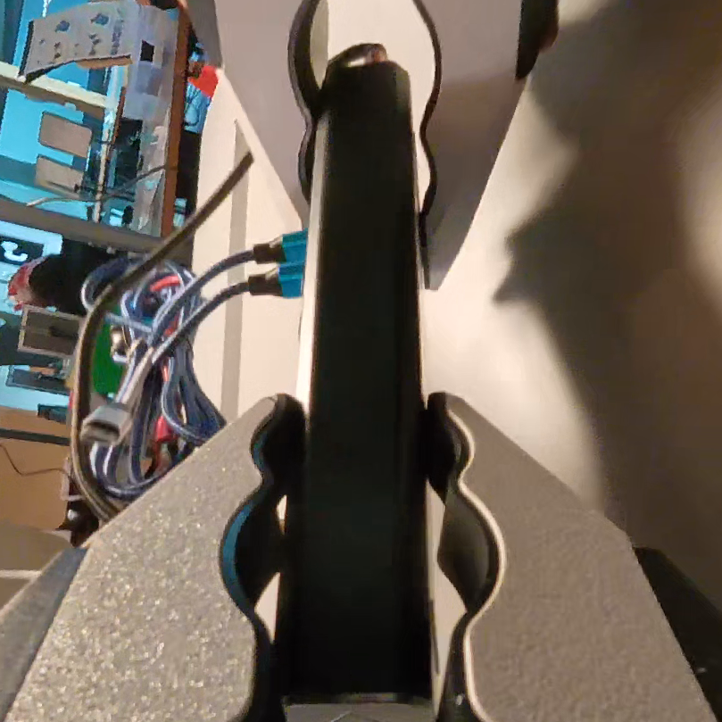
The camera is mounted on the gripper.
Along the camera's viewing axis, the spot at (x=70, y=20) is 292.2 centimeters out.
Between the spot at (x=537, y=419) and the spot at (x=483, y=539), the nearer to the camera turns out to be the spot at (x=483, y=539).
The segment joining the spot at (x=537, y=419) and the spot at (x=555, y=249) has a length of 4.6 centimeters.
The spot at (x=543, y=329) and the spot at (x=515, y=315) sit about 1.5 centimeters from each other.
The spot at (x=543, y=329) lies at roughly 19.7 centimeters from the camera.
